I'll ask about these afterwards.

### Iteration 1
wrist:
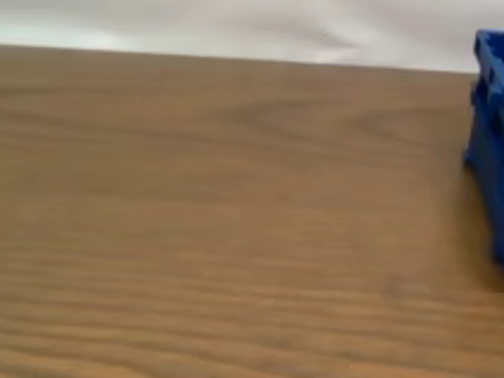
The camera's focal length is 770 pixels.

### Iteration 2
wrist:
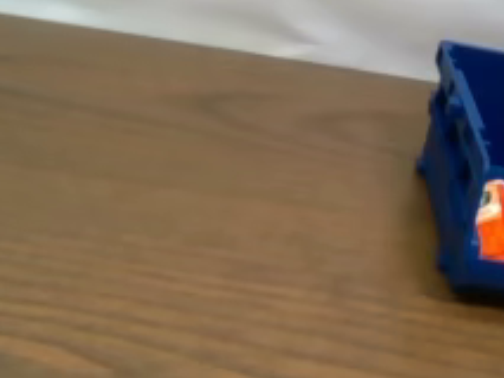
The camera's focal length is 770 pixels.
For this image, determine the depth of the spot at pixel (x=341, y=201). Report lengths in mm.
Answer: around 459 mm
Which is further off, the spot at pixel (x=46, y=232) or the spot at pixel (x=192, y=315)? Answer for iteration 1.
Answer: the spot at pixel (x=46, y=232)
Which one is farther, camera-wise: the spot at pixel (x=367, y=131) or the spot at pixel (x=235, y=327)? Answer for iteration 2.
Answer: the spot at pixel (x=367, y=131)
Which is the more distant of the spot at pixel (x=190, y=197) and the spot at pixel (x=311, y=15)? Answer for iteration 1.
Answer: the spot at pixel (x=311, y=15)
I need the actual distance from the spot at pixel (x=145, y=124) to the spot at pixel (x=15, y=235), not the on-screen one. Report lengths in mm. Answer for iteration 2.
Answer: around 138 mm
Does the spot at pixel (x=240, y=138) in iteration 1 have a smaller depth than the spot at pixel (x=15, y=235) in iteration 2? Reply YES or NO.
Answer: NO
